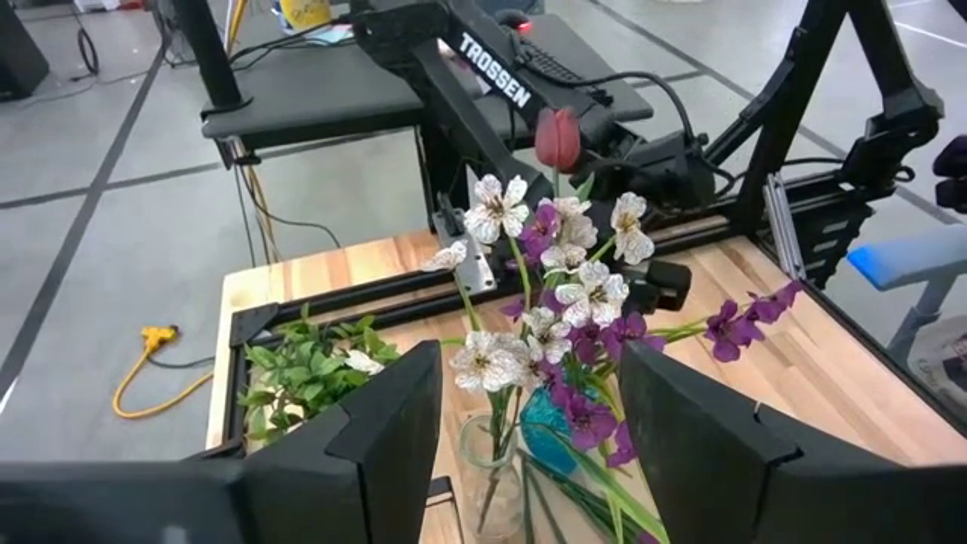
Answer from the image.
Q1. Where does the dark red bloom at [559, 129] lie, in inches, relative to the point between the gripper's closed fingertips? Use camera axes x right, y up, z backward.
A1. (2.3, 6.4, -14.3)

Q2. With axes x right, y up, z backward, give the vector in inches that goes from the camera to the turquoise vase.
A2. (2.3, -7.0, -19.5)

